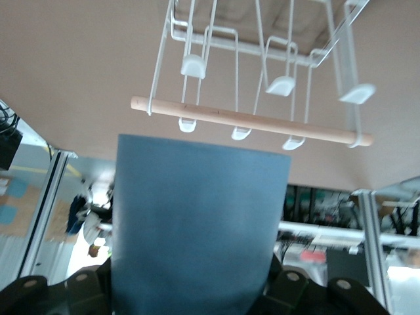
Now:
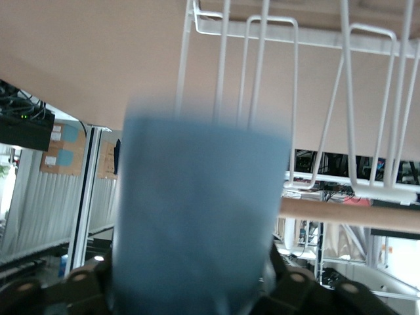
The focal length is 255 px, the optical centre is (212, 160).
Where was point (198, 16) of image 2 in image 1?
[173, 24]
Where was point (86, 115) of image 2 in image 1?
[57, 135]
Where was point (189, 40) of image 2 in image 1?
[164, 47]
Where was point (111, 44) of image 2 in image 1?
[103, 49]
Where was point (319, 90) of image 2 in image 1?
[259, 101]
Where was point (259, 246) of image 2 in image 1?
moved
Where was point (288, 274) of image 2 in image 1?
on the gripper
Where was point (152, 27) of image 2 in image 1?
[138, 34]
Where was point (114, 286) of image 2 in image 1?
on the gripper
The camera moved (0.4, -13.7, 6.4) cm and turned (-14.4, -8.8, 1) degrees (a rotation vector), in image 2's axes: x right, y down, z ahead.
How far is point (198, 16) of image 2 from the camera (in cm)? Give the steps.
Match in image 1: (173, 24)
Lens distortion: small
Without the rotation = (173, 24) rotated by (14.4, 8.8, -1) degrees = (206, -70)
Shift in y = -70 - 16 = -86 px
Pixels from centre = -70 - 160 = -230 px
Depth = (focal length * move down - pixels from centre * move ahead) / shift = (255 * (-13.7) - (-230) * 6.4) / (-86) = (-3493.5 - (-1472)) / (-86) = -2021.5 / (-86) = 23.5 cm
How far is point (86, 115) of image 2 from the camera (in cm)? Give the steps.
Match in image 1: (57, 135)
Lens distortion: small
Without the rotation = (57, 135) rotated by (14.4, 8.8, -1) degrees = (99, 74)
Shift in y = 74 - 115 = -41 px
Pixels from centre = 74 - 160 = -86 px
Depth = (focal length * move down - pixels from centre * move ahead) / shift = (255 * (-13.7) - (-86) * 6.4) / (-41) = (-3493.5 - (-550.4)) / (-41) = -2943.1 / (-41) = 71.8 cm
